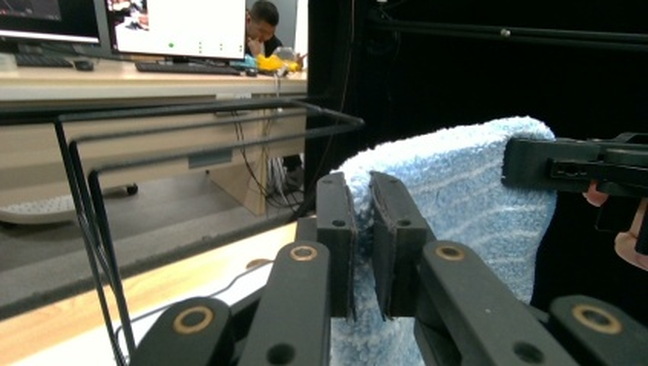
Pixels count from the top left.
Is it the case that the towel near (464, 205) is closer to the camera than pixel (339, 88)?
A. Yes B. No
A
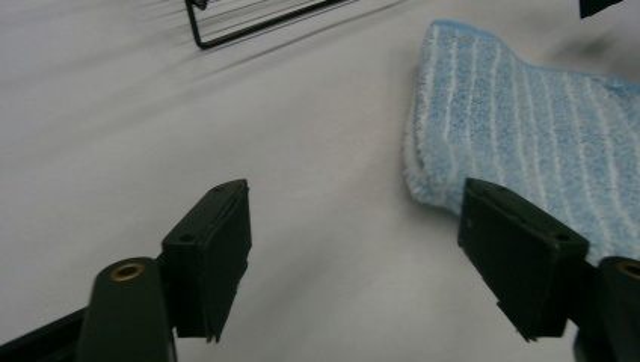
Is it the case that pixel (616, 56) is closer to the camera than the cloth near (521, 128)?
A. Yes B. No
B
